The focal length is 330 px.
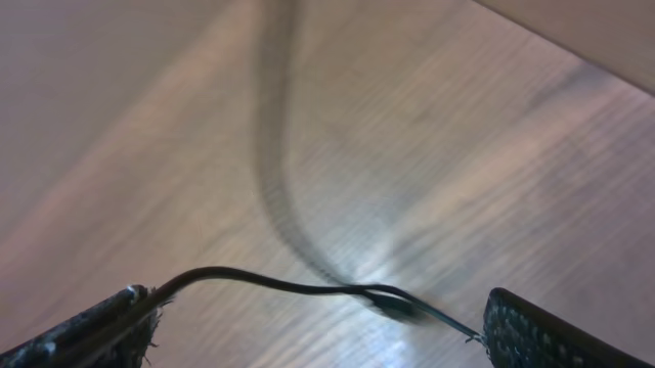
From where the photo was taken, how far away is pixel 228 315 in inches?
12.16

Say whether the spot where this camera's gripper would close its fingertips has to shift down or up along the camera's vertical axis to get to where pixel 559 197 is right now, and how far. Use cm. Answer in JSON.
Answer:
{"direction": "up", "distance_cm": 2.3}

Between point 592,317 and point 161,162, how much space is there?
42.9cm

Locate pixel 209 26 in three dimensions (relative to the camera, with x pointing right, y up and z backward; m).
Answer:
(-0.152, 0.207, -0.436)

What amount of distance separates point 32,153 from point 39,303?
19.0cm

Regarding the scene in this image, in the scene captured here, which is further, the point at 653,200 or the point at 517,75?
the point at 517,75

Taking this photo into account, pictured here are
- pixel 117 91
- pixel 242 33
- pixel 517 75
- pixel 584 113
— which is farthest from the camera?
pixel 117 91

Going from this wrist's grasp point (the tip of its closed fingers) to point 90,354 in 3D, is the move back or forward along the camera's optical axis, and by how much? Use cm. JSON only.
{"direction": "back", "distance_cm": 2.7}

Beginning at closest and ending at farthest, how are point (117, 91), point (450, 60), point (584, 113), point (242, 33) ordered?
point (584, 113) < point (450, 60) < point (242, 33) < point (117, 91)

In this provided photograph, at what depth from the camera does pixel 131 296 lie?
8.3 cm

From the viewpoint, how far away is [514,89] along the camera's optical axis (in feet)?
0.901

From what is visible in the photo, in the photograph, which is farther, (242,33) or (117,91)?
(117,91)

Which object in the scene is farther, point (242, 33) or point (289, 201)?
point (242, 33)

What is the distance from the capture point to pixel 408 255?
268 millimetres

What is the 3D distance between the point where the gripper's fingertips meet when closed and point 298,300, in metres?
0.208

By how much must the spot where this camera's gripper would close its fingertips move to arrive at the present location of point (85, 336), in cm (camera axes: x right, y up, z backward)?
(-4.8, 0.4, 2.9)

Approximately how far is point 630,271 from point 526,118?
127 millimetres

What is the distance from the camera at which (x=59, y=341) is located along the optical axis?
0.201 ft

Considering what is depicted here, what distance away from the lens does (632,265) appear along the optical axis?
217mm

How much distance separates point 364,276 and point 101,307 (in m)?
0.223

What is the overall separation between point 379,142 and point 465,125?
0.244 ft

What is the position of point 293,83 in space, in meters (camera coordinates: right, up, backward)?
(-0.034, 0.107, -0.359)

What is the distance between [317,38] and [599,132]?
0.892 ft

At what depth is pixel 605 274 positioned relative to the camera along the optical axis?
22.0cm

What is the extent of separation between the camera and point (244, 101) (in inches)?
14.83

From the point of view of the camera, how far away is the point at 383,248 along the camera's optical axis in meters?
0.276

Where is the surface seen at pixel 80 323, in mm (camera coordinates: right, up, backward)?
(-50, -29, -67)
